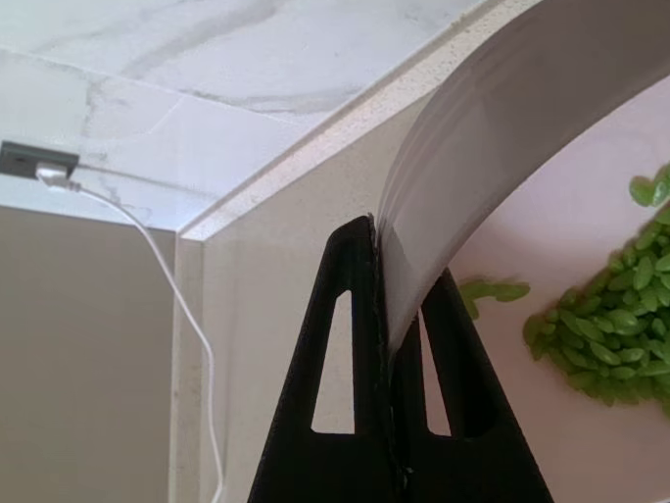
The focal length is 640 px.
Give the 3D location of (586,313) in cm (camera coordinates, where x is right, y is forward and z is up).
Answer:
(6.7, 17.2, -1.7)

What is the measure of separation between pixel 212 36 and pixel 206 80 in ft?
0.214

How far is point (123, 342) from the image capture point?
3.134 feet

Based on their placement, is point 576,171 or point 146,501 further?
point 146,501

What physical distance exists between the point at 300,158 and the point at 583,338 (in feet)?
1.957

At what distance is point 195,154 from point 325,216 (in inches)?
6.54

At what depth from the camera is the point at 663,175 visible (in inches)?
6.24

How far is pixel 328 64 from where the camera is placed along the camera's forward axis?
1.859 feet

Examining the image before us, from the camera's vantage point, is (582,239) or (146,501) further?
(146,501)

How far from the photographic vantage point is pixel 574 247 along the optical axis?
17.1 cm

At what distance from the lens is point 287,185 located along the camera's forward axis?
2.680 ft

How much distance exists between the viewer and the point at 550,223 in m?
0.168

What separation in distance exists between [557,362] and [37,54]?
1.728ft

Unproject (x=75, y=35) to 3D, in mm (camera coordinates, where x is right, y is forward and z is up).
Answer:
(-214, 522, 177)

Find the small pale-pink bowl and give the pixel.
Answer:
(515, 134)

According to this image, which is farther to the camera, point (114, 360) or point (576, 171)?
point (114, 360)

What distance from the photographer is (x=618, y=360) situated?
16.6cm

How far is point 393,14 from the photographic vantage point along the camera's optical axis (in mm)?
506
